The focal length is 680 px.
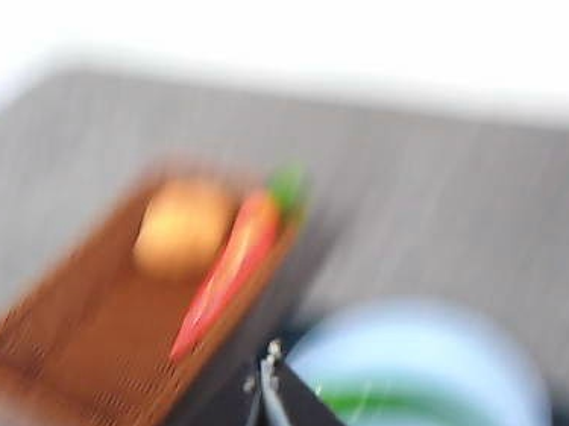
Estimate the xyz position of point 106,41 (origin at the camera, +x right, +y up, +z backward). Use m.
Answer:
(-0.258, 0.249, -1.000)

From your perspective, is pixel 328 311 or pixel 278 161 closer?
pixel 328 311

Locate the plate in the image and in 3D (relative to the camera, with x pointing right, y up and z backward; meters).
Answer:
(433,344), at (0.121, -0.107, -0.556)

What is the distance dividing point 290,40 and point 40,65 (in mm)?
433

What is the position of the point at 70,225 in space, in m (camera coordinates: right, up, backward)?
(-0.240, -0.014, -0.761)

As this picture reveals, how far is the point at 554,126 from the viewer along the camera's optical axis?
0.760 meters

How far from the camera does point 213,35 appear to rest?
0.922 m

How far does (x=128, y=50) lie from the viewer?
997mm

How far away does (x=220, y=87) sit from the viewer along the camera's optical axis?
93.2 cm

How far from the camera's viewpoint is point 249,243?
59.8 centimetres

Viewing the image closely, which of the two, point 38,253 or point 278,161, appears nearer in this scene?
point 38,253

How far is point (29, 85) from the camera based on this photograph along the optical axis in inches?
40.39

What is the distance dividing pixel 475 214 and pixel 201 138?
0.350m

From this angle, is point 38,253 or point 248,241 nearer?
point 248,241

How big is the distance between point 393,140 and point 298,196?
206 mm

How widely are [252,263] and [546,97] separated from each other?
40.7cm

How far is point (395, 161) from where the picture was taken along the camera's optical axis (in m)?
0.761

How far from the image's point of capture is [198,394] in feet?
1.855

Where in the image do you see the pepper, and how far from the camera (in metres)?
[410, 407], 0.516 metres
